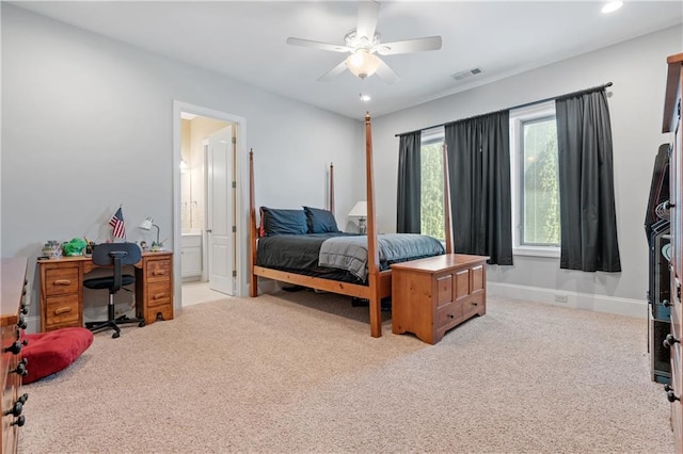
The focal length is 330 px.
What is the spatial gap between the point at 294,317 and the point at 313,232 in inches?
61.7

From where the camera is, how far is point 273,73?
4.10 m

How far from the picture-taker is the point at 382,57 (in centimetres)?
370

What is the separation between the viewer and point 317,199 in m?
5.41

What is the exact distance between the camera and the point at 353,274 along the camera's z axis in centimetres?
299

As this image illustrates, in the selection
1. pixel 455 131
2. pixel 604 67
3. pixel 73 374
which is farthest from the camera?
pixel 455 131

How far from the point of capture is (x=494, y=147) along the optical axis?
13.9 ft

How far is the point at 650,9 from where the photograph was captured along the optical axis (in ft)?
9.45

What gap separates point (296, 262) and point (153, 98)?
7.73 ft

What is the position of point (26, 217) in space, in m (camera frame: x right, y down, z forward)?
(-2.71, -0.08, 2.87)

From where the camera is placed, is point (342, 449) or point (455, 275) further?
point (455, 275)

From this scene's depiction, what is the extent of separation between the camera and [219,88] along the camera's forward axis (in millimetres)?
4141

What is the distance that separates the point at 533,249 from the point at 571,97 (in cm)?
176

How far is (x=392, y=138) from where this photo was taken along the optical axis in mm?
5590

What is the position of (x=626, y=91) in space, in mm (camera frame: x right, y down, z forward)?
(2883, -1374, 3371)

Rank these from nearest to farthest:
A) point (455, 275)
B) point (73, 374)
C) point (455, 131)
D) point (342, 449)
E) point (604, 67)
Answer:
1. point (342, 449)
2. point (73, 374)
3. point (455, 275)
4. point (604, 67)
5. point (455, 131)

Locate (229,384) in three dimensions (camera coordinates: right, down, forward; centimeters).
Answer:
(-68, 96, 204)

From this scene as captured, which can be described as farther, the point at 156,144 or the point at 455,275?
the point at 156,144

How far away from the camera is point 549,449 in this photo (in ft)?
4.78

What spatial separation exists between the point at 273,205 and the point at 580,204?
12.3ft

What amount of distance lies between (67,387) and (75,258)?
1292mm

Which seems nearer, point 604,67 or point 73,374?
point 73,374

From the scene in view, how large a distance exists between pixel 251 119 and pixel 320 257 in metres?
2.32
